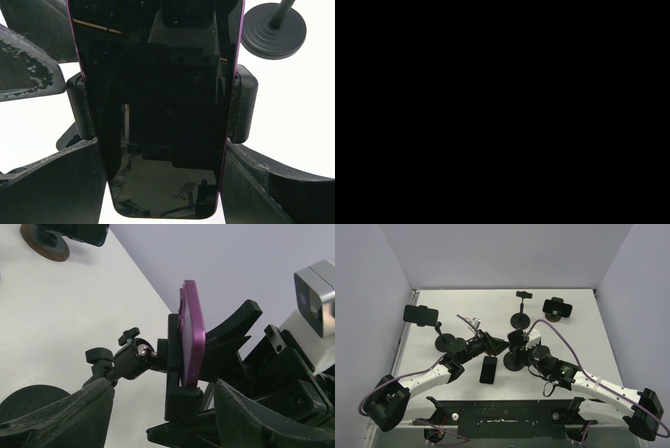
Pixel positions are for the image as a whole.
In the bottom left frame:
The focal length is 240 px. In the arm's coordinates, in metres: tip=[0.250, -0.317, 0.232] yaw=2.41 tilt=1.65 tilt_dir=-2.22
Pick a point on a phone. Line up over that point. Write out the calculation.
Phone: pixel (191, 334)
Going straight down, the gripper lands at: (162, 381)
Error right in the picture ~ -0.009 m (measured parallel to the ground, though from here the point appears right of the landing spot)
Error up in the picture ~ 0.011 m
Picture right, in the arm's axes = (cos(yaw), sin(yaw)) = (cos(2.41), sin(2.41)) = (-0.744, 0.668)
Picture up, in the arm's axes = (-sin(yaw), cos(yaw)) = (-0.668, -0.744)
Move = error right * picture right + error up * picture up = -0.009 * (-0.744, 0.668) + 0.011 * (-0.668, -0.744) = (-0.001, -0.014) m
Goal = tip + move = (0.250, -0.317) + (-0.001, -0.014) = (0.249, -0.331) m
Distance to move = sqrt((-0.001)**2 + (-0.014)**2) = 0.014 m
Already lined up (within 0.02 m)? 0.014 < 0.02, so yes
